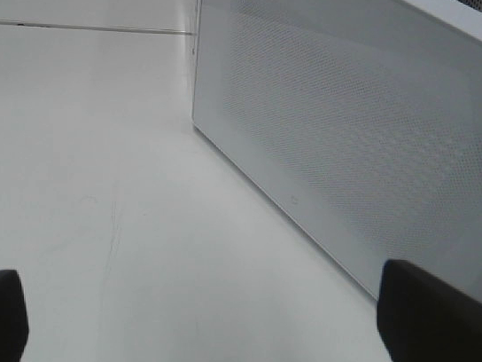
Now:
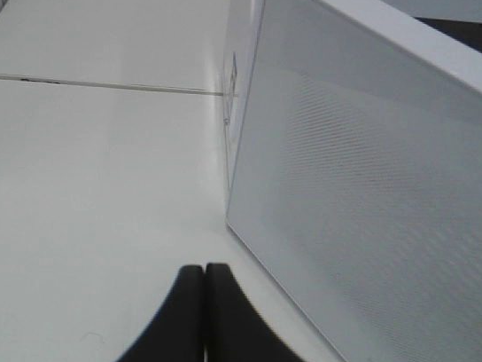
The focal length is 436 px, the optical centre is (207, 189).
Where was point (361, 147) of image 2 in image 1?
[271, 25]
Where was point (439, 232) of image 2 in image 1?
[320, 75]
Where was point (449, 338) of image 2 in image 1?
[334, 156]
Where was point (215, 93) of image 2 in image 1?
[186, 33]
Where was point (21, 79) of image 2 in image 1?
[18, 24]
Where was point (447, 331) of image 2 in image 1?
[333, 151]
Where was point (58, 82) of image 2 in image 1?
[49, 26]
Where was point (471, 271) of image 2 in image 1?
[339, 97]
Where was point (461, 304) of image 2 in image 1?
[337, 126]
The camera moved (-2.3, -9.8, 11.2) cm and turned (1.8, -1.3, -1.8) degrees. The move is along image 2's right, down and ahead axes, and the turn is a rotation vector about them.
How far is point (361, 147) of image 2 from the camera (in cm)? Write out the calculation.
Same point in image 1: (271, 25)
Lens distortion: small
With the camera's turn undone = (271, 25) rotated by (-1.8, 1.3, 1.8) degrees = (285, 42)
Shift in y = 42 - 147 = -105 px
Pixels from centre = 42 - 189 = -147 px
Depth = (focal length × move down - pixels from centre × move ahead) / shift = (436 × (-9.8) - (-147) × 11.2) / (-105) = (-4272.8 - (-1646.4)) / (-105) = -2626.4 / (-105) = 25.0 cm
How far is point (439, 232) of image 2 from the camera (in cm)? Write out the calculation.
Same point in image 1: (320, 75)
Lens distortion: small
With the camera's turn undone = (320, 75) rotated by (-1.8, 1.3, 1.8) degrees = (333, 93)
Shift in y = 93 - 232 = -139 px
Pixels from centre = 93 - 189 = -96 px
Depth = (focal length × move down - pixels from centre × move ahead) / shift = (436 × (-9.8) - (-96) × 11.2) / (-139) = (-4272.8 - (-1075.2)) / (-139) = -3197.6 / (-139) = 23.0 cm
